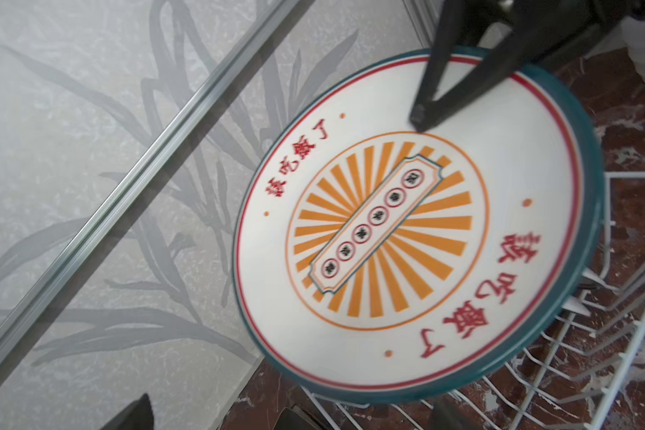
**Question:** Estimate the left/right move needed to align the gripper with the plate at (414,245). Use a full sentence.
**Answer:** Measured sideways from the fingers, the position of the plate at (414,245) is 7.0 centimeters right.

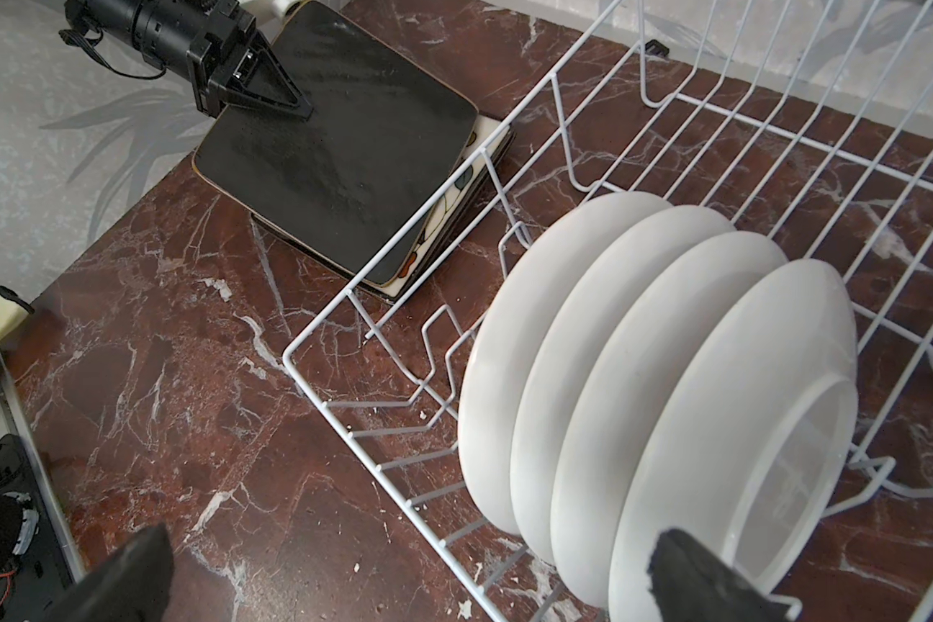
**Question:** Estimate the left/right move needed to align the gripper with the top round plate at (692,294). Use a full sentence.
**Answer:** Measured sideways from the fingers, the position of the top round plate at (692,294) is 12.5 centimeters right.

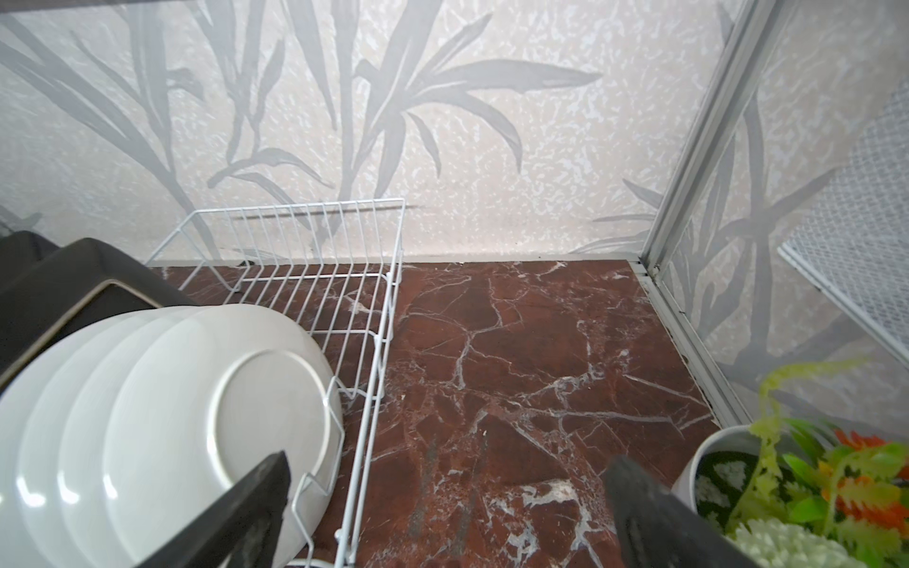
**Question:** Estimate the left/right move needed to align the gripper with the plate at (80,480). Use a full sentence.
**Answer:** Measured sideways from the fingers, the position of the plate at (80,480) is 19.6 centimeters left.

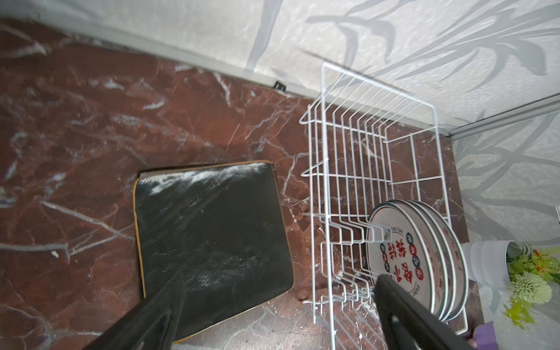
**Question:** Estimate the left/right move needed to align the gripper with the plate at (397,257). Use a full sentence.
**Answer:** Measured sideways from the fingers, the position of the plate at (397,257) is 22.1 centimeters right.

